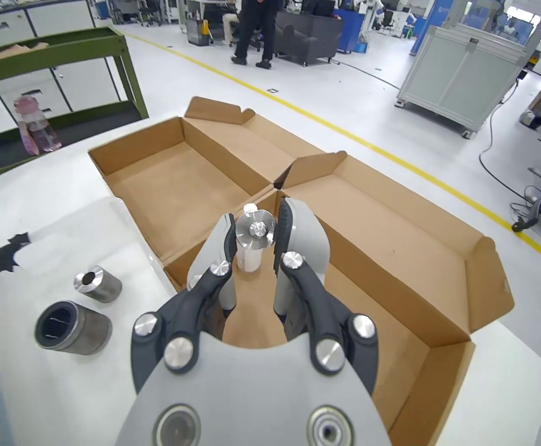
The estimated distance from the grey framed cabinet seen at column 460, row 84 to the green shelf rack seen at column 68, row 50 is 3.25m.
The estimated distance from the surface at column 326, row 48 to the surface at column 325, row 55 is 0.11m.
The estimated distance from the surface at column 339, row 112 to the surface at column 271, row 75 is 1.30m.
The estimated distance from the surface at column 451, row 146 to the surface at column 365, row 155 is 1.16m.
